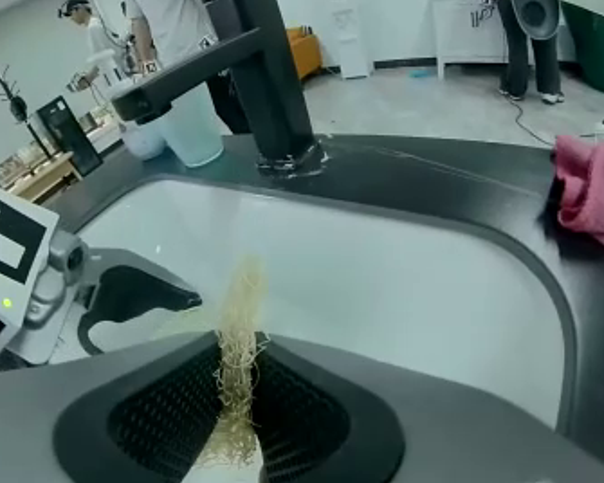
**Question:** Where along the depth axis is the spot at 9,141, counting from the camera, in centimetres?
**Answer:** 204.9

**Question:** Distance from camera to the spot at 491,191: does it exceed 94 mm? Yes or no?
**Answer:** yes

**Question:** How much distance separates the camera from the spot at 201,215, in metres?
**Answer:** 0.291

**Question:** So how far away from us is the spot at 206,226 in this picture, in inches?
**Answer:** 11.1

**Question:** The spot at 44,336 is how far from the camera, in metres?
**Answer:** 0.115

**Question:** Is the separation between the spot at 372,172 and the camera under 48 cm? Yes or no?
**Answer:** yes

